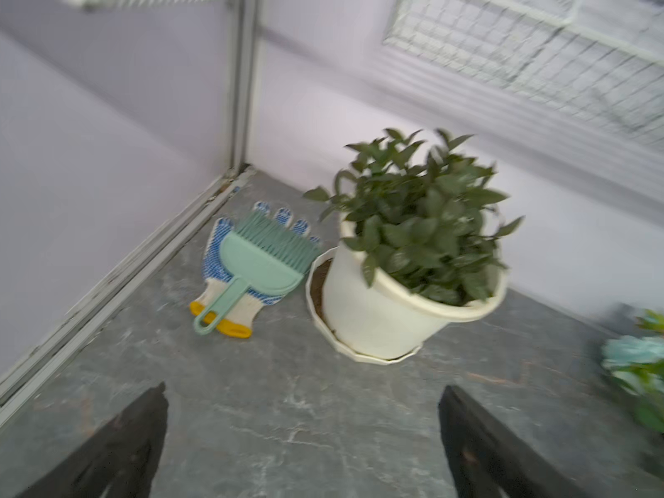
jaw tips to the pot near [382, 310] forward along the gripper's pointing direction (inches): 6
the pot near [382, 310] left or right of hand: right
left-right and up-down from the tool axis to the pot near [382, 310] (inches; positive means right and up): (3, -3)
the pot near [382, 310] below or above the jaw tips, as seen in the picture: above
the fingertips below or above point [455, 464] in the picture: above
